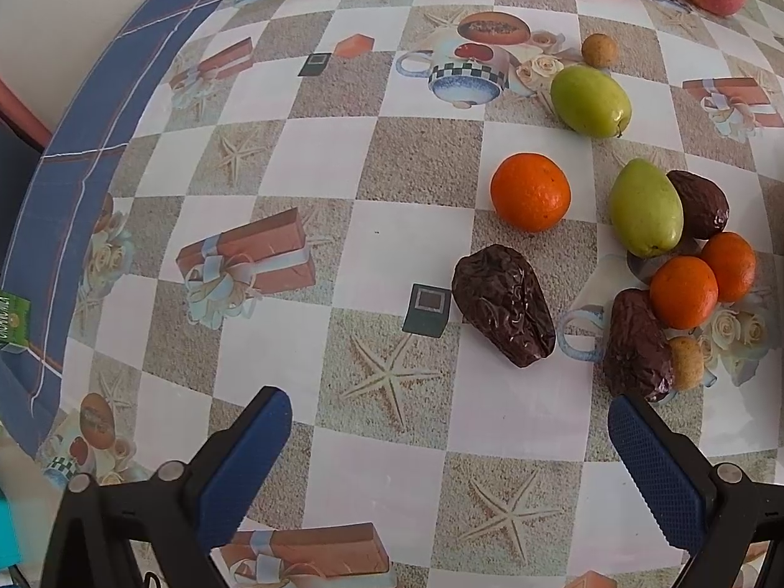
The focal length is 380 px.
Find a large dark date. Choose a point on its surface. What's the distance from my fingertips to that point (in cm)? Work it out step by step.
Where the fingertips would meet: pixel (445, 377), depth ≈ 13.1 cm
Large dark date: pixel (502, 304), depth ≈ 15.2 cm
Ahead = object depth - fingertip depth = 15.2 - 13.1 = 2.1 cm
Right of the fingertips ≈ 2.3 cm
Down from the fingertips ≈ -2.4 cm
Distance = √(ahead² + right² + down²) = √(2.1² + 2.3² + (-2.4)²) = 3.9 cm
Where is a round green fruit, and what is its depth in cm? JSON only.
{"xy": [589, 98], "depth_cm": 17.6}
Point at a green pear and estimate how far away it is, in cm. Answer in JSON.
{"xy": [645, 207], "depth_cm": 15.6}
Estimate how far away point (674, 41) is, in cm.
22.0
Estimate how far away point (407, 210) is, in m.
0.197
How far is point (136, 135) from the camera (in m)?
0.239
